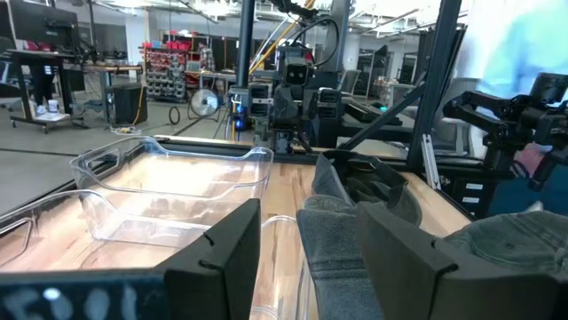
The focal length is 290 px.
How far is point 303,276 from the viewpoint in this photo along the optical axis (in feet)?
1.133

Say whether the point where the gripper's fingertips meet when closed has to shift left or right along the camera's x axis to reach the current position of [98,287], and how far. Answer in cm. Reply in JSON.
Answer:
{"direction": "left", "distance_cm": 3.3}

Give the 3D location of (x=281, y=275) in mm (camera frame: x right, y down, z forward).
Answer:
(-6, 133, 340)

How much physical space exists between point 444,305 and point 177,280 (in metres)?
0.054

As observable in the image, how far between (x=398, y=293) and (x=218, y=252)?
0.050 m

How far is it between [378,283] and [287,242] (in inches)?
12.69

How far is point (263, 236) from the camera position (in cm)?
40.6

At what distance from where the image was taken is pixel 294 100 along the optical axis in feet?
1.885

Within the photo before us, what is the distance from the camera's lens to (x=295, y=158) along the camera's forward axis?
73.0 centimetres

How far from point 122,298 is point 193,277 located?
0.033ft

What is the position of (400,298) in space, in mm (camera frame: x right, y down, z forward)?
(30, 36, 76)

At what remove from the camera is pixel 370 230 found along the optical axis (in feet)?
0.306

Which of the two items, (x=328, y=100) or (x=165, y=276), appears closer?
(x=165, y=276)

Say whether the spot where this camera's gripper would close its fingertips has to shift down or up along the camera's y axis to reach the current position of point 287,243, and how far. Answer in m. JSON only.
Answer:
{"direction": "down", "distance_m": 0.093}

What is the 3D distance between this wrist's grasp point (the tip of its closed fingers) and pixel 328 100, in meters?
0.487

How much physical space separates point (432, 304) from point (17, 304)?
0.073 m

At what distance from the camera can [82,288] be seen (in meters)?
0.035

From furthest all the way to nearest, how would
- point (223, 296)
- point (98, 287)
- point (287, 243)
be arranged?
point (287, 243) → point (223, 296) → point (98, 287)

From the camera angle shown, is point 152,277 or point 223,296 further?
point 223,296

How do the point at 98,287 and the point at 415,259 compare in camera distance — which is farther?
the point at 415,259

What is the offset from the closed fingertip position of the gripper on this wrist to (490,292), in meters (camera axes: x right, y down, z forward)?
(0.025, 0.003, -0.061)

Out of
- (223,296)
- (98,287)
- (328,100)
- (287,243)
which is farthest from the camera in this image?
(328,100)

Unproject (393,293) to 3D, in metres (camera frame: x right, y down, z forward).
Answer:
(0.030, 0.036, 0.079)

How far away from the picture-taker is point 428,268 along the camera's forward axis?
0.064m

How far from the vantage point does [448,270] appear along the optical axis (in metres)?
0.061

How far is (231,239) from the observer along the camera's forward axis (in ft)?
0.235
